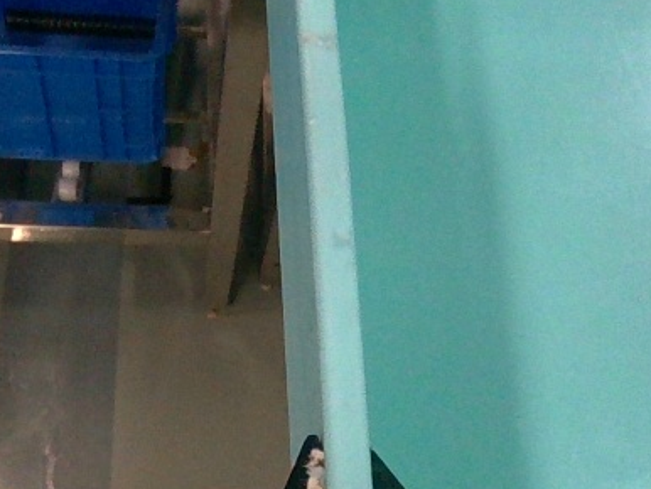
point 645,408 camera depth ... 17.0 cm.
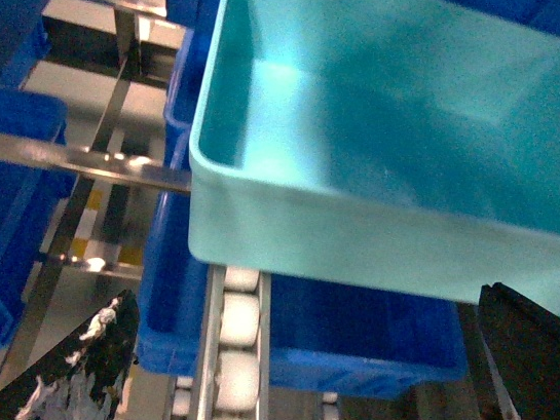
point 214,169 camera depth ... 17.6 cm.
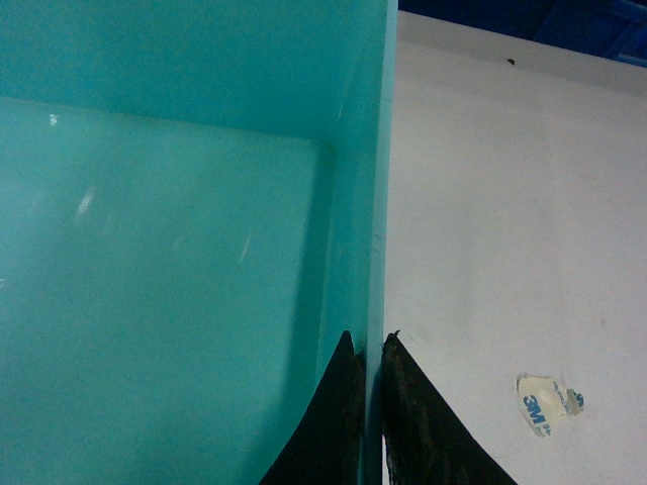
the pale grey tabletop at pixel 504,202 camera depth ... 24.0 cm.
